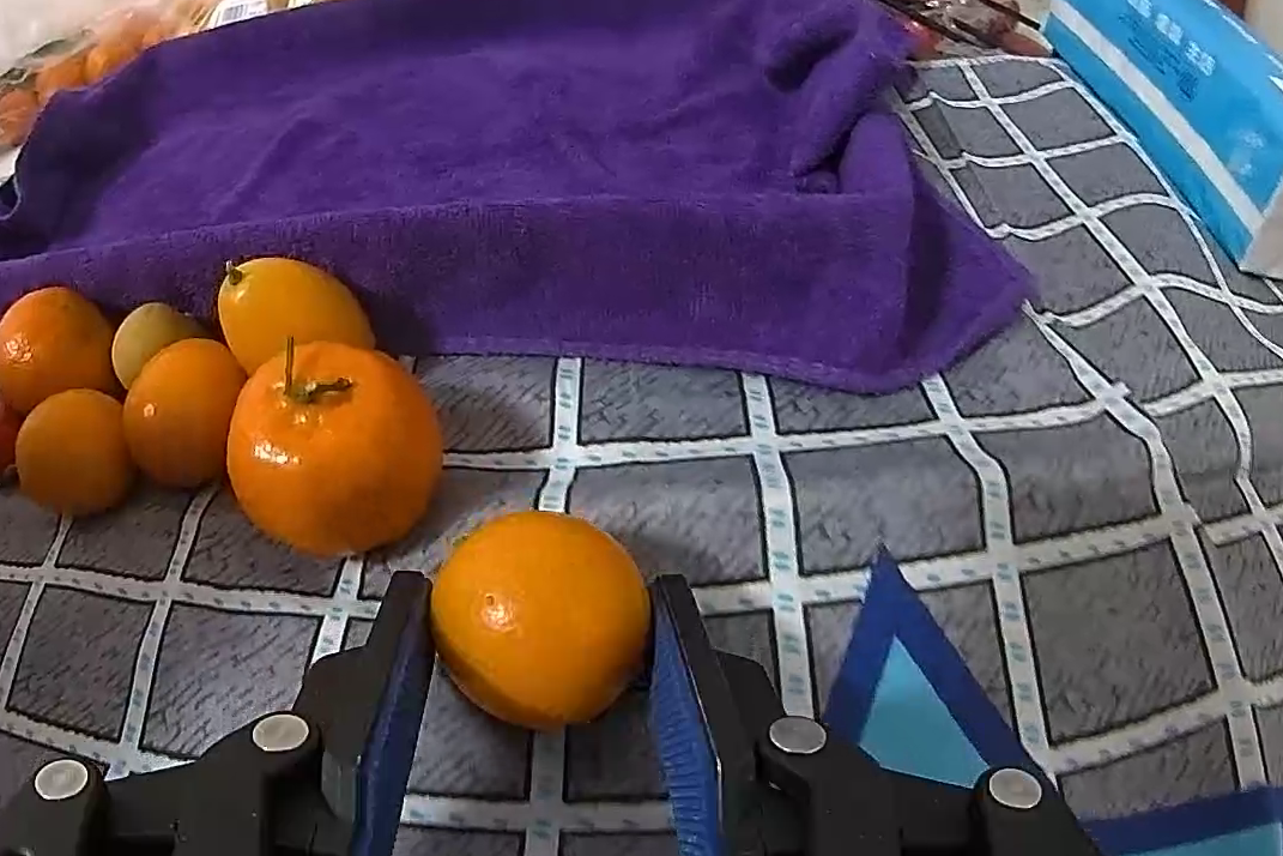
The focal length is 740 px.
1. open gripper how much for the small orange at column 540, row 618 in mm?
Roughly 32 mm.
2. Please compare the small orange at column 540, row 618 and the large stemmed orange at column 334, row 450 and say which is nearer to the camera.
The nearer one is the small orange.
